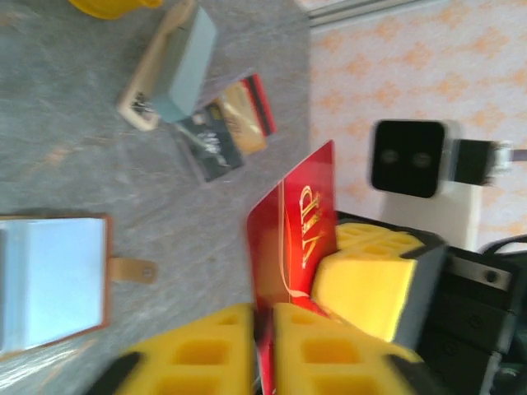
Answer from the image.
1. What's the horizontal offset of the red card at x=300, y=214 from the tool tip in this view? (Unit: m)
Probably 0.011 m to the right.
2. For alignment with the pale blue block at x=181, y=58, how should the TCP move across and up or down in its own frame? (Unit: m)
Aligning the claw with the pale blue block at x=181, y=58 in gripper coordinates takes 0.078 m to the left and 0.059 m up.
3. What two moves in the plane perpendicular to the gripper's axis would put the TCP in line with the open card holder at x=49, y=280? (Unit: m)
You'd move 0.167 m to the left and 0.095 m down.
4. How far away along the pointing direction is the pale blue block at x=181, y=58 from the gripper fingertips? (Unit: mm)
The pale blue block at x=181, y=58 is 257 mm ahead.
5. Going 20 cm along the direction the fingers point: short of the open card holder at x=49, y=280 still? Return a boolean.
False
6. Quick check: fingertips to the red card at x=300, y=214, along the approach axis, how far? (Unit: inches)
Roughly 0.7 in.
